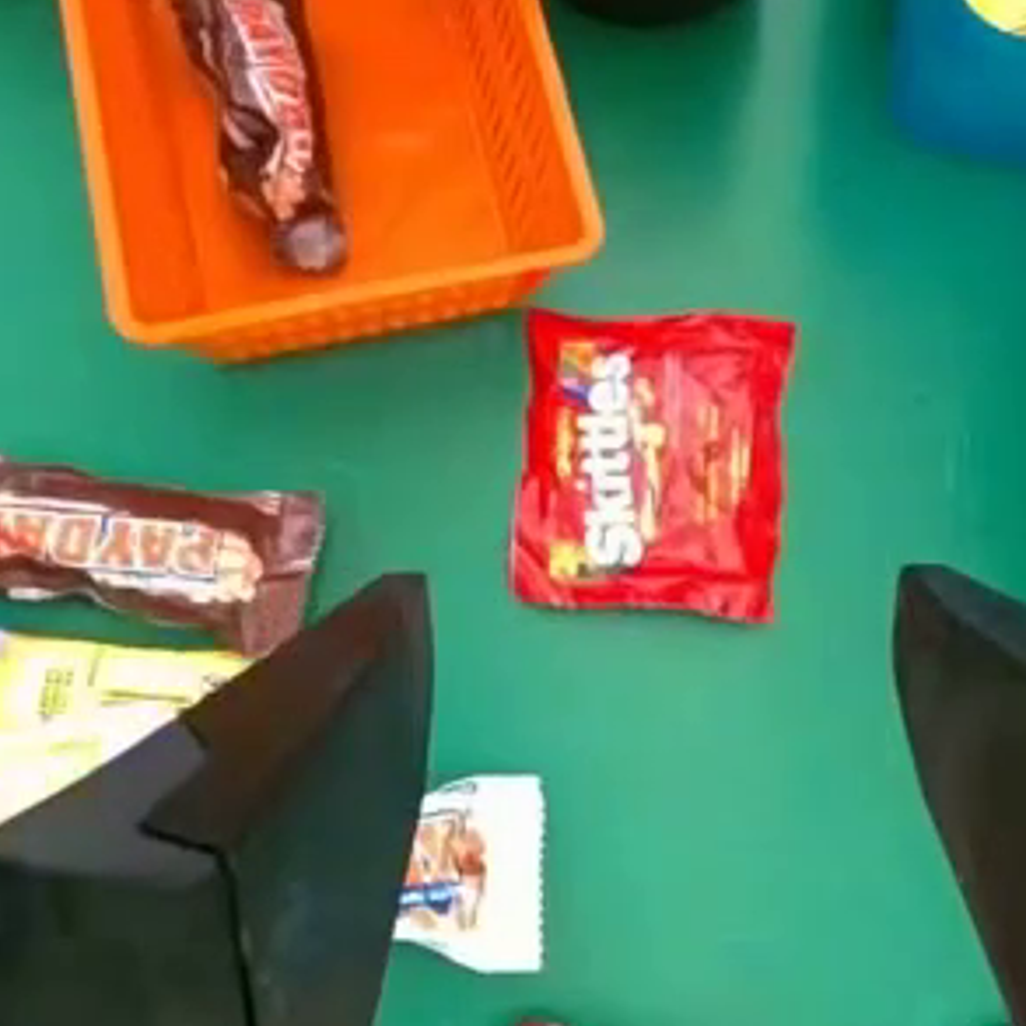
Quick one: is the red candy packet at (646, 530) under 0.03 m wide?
no

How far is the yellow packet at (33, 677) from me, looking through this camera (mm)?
Looks like 271 mm.

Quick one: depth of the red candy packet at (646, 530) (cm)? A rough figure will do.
Somewhere near 30 cm.

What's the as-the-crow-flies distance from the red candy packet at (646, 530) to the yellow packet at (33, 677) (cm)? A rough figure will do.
Straight line: 15 cm.

